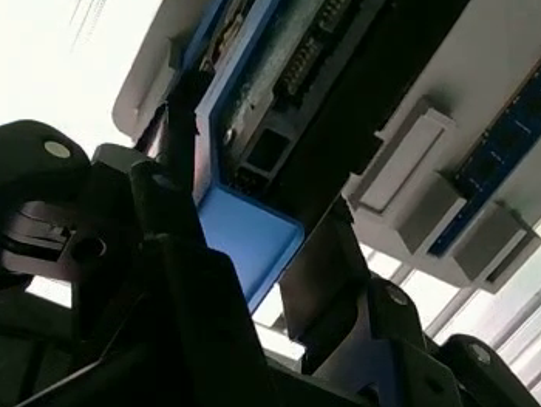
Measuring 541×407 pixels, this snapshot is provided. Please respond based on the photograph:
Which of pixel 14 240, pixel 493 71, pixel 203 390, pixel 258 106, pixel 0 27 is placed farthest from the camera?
pixel 493 71

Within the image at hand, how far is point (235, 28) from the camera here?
18.8 centimetres

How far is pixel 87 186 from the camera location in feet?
0.350

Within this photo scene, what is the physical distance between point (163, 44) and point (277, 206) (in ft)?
0.513

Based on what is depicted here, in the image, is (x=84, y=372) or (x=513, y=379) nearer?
(x=84, y=372)

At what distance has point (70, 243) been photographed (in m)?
0.101

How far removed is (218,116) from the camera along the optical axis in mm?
139

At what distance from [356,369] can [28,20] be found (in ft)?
0.689

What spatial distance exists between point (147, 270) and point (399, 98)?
2.28 inches

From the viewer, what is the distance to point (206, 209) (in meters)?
0.118

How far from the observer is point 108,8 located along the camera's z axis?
25.0 centimetres

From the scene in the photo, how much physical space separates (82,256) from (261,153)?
1.54 inches

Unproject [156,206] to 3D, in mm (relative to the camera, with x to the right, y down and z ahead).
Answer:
(-20, 1, 104)

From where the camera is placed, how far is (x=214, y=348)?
76 millimetres

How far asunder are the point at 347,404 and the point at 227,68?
8.5cm

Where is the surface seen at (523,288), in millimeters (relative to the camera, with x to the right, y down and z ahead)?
(136, 46, 348)

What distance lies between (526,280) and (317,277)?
0.247 m

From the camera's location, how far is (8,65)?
25.5 centimetres

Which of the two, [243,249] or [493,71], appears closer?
[243,249]

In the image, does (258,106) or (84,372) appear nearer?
(84,372)

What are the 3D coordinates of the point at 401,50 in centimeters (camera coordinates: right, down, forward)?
(2.3, -2.7, 11.2)

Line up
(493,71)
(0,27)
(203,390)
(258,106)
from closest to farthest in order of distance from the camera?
(203,390) < (258,106) < (0,27) < (493,71)

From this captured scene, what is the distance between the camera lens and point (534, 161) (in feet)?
0.991
